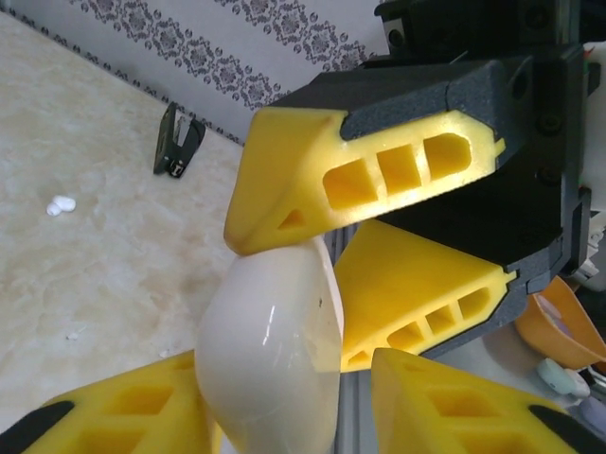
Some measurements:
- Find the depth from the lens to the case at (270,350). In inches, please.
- 2.6 inches.
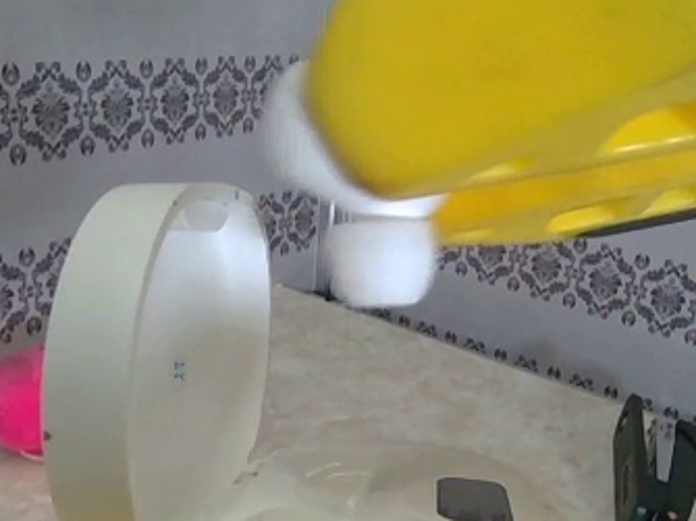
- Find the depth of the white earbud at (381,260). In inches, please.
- 3.2 inches.
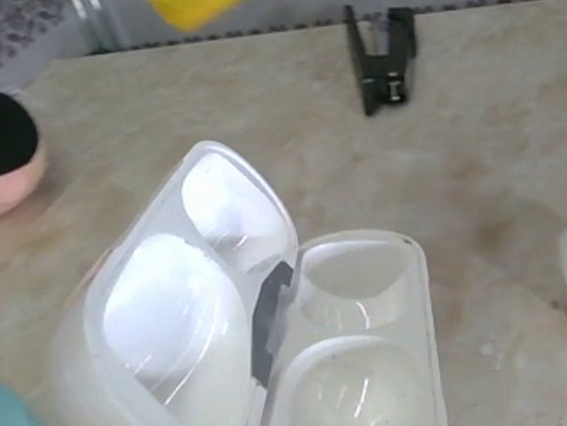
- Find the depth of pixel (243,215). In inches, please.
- 3.9 inches.
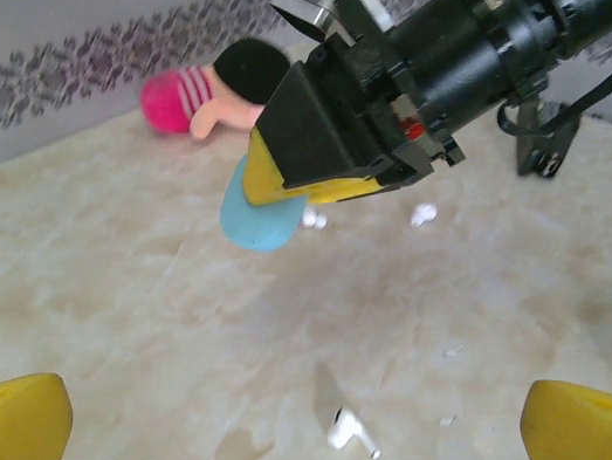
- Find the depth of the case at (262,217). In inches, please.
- 9.6 inches.
